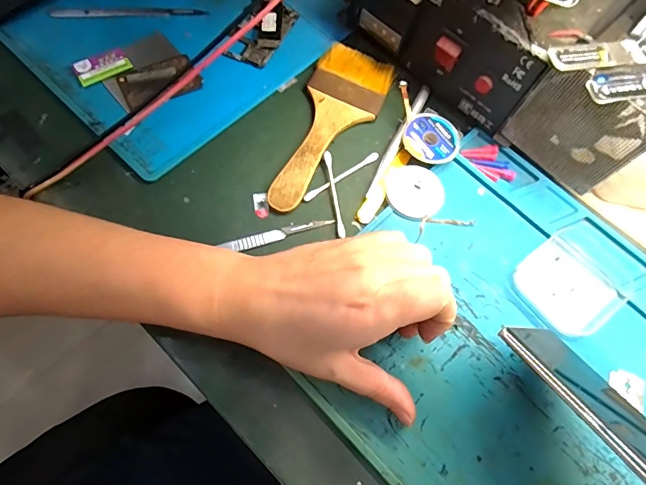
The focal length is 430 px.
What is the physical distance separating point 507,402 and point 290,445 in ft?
0.46

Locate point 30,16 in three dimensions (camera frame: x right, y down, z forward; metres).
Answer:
(-0.250, -0.193, 0.364)

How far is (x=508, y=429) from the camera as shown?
10.62 inches

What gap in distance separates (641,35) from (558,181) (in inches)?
7.49

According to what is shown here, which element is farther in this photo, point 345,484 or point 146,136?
point 146,136

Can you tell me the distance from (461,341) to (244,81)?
0.26 meters

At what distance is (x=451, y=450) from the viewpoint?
262 millimetres

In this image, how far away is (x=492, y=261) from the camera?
1.036ft

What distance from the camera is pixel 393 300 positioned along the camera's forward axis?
8.94 inches

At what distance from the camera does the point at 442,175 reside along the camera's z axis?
33.8cm

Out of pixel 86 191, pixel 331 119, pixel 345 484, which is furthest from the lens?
pixel 331 119

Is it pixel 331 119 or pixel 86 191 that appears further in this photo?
pixel 331 119

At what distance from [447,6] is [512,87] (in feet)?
0.24

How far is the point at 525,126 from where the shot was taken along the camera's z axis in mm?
334

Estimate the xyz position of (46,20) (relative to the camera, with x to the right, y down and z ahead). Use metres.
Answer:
(-0.233, -0.186, 0.359)

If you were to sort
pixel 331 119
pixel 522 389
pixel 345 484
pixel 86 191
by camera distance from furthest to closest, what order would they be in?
1. pixel 331 119
2. pixel 86 191
3. pixel 522 389
4. pixel 345 484

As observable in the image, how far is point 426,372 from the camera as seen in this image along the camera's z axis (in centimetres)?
27.9

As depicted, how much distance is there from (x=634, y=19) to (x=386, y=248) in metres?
0.37

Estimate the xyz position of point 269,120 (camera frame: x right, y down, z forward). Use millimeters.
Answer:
(-44, -99, 351)

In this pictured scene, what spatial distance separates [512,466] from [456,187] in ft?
0.63

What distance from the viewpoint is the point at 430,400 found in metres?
0.27

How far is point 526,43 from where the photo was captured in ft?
0.93

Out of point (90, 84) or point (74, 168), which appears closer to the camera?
point (74, 168)
